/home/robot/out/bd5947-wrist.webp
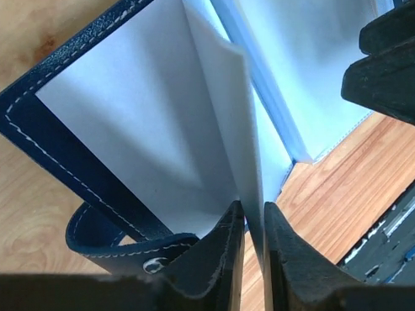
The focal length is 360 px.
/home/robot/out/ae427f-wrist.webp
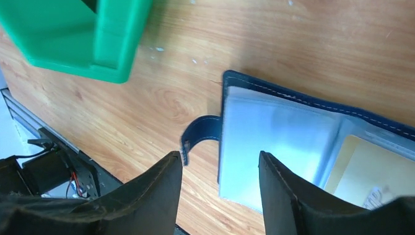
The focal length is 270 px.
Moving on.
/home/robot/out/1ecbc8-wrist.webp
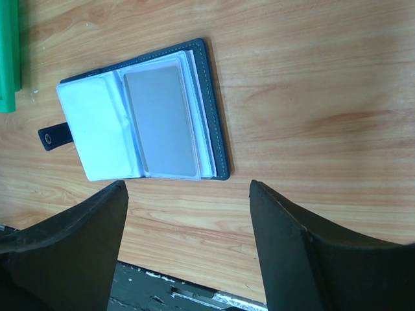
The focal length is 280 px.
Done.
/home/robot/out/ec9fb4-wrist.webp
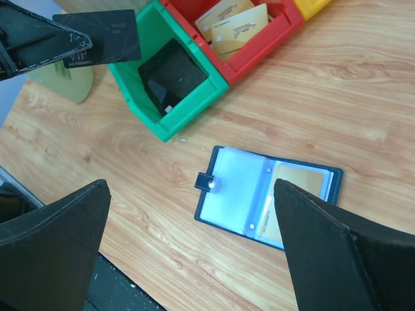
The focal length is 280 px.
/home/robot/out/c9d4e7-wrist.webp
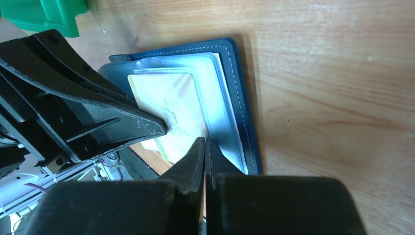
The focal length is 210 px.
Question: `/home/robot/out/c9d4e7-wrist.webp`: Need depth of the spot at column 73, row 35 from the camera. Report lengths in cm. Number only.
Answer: 21.9

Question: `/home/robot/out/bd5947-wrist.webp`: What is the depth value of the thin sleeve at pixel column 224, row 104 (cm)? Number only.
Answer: 11.8

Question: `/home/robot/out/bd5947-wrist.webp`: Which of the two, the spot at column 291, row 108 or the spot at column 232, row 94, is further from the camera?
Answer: spot at column 291, row 108

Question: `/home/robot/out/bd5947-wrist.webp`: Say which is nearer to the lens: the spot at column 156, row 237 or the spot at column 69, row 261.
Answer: spot at column 156, row 237

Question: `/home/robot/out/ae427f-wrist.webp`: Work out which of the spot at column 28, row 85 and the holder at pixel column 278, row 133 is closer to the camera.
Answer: holder at pixel column 278, row 133

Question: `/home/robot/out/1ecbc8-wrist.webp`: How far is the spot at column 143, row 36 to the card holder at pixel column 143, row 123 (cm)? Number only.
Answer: 6.7

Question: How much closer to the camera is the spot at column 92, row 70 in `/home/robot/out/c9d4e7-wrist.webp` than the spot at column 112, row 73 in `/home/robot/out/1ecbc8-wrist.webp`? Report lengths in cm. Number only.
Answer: 5.2

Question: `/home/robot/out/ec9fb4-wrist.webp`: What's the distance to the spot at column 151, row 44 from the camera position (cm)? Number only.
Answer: 45.8

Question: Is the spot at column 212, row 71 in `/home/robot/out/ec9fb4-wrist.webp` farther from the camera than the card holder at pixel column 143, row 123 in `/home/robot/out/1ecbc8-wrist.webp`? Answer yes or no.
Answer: Yes.

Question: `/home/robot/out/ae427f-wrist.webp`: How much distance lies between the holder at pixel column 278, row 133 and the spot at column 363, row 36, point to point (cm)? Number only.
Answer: 6.4

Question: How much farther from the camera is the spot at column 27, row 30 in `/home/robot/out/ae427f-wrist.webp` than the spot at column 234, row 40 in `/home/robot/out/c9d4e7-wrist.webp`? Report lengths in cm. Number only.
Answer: 9.9

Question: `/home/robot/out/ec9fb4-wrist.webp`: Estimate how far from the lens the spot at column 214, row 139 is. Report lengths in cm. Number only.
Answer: 39.1

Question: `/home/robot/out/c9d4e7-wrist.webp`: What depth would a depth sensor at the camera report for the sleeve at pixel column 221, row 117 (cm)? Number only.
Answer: 12.6

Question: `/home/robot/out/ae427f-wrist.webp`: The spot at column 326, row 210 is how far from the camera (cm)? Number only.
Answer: 6.5

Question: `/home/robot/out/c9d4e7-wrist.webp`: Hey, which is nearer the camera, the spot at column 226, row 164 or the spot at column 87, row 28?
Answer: spot at column 226, row 164

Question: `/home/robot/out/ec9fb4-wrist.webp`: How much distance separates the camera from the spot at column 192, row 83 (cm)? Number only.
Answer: 41.6

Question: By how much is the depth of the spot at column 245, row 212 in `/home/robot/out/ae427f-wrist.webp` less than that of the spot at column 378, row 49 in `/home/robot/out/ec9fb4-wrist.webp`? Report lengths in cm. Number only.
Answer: 10.6

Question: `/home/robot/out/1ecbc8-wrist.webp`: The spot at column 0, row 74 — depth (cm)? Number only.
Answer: 25.4

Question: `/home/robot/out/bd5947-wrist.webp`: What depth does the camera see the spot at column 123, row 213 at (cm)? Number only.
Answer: 12.2

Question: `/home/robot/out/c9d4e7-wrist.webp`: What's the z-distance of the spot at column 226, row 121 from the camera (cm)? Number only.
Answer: 12.5

